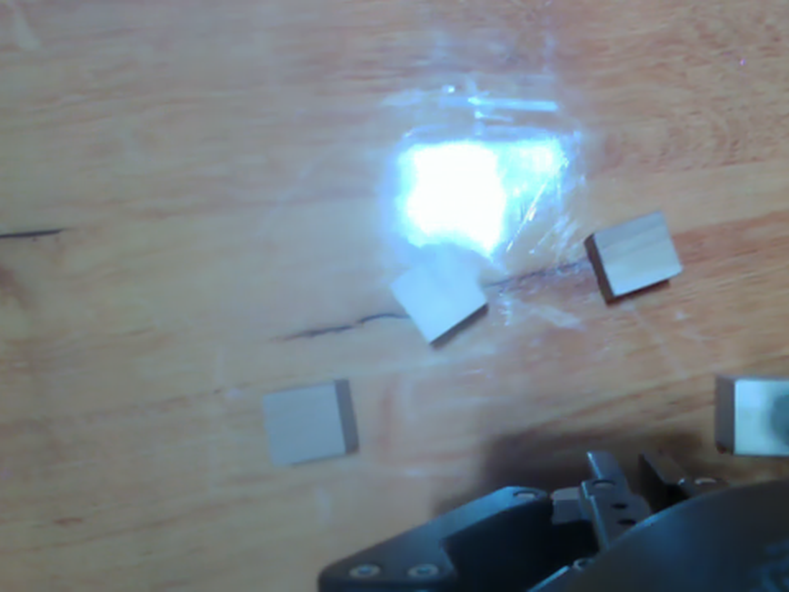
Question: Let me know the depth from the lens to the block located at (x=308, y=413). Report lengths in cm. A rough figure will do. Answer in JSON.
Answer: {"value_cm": 30}

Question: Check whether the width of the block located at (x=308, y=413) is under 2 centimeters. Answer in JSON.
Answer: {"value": false}

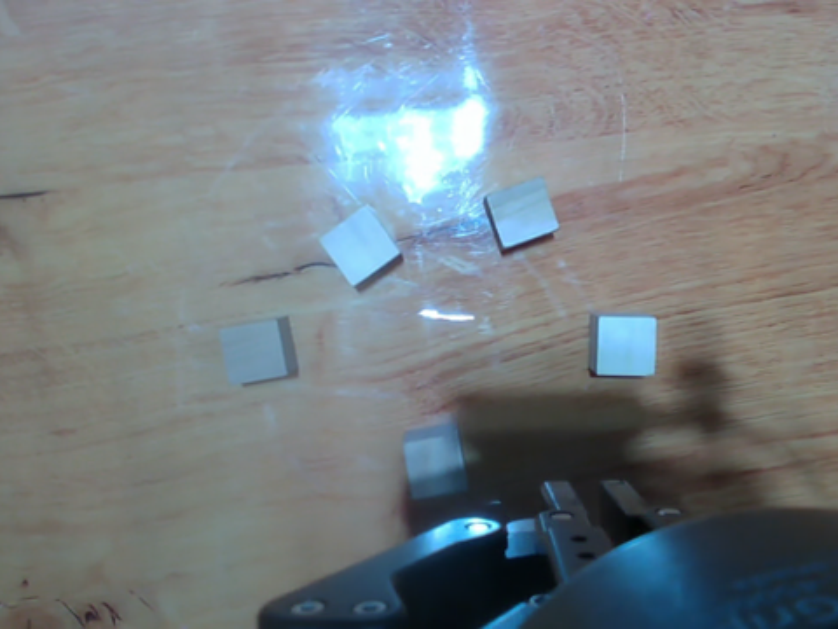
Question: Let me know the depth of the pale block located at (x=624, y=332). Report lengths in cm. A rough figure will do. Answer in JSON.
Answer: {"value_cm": 40}

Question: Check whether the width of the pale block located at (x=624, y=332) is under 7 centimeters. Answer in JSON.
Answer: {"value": true}

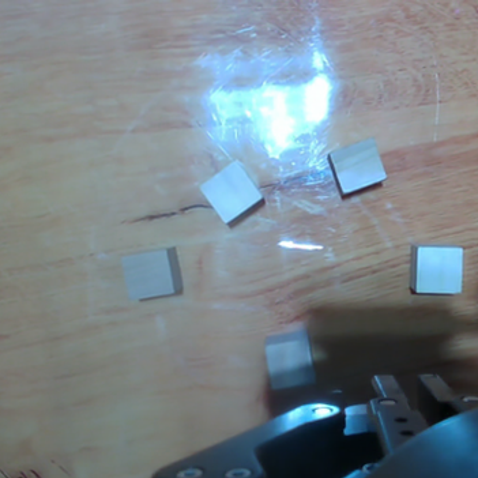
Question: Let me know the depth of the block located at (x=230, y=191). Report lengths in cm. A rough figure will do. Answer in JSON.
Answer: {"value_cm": 39}

